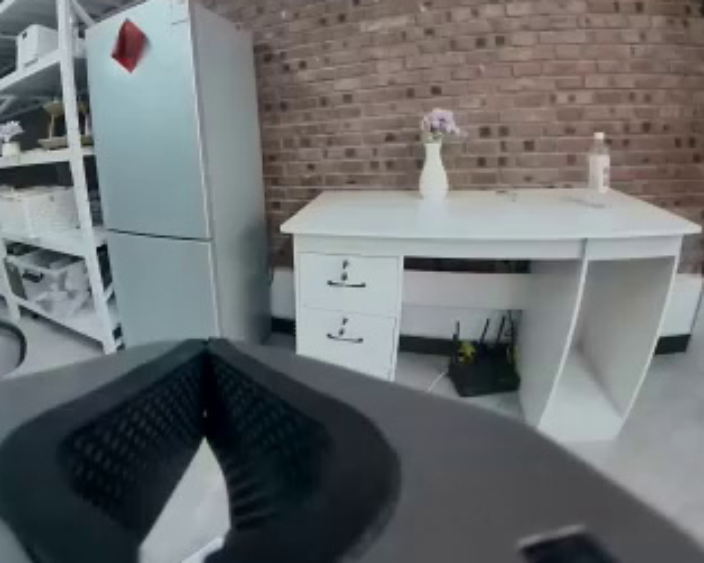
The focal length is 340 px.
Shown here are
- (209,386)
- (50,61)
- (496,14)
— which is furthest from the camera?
(496,14)

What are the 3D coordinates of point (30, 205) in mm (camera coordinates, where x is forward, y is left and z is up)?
(1049, 1427, 262)

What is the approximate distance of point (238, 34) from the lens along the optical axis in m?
1.09

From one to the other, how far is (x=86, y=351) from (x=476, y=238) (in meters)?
1.74

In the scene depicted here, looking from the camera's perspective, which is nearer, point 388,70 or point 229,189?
point 229,189

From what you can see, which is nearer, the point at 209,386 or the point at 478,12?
the point at 209,386

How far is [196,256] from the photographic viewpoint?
107.8 centimetres

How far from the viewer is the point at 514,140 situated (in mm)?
1351

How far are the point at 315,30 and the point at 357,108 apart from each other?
405mm

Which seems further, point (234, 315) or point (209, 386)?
point (234, 315)

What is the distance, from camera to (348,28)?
4.014ft

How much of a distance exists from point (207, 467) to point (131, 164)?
1.08 m

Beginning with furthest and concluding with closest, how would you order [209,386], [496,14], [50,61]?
[496,14] > [50,61] > [209,386]

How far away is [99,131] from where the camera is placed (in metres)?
0.93

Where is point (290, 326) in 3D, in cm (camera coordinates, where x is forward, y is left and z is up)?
(179.9, 30.6, -23.7)

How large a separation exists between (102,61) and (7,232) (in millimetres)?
1173

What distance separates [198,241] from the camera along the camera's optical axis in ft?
3.46

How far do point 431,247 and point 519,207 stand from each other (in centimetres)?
39.3

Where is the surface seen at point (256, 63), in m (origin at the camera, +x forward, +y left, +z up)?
(1.320, 0.382, 0.999)

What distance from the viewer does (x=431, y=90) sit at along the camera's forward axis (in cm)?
131.0

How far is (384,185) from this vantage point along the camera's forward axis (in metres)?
1.49

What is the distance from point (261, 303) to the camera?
161.2cm

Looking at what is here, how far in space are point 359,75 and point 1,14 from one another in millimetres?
1905
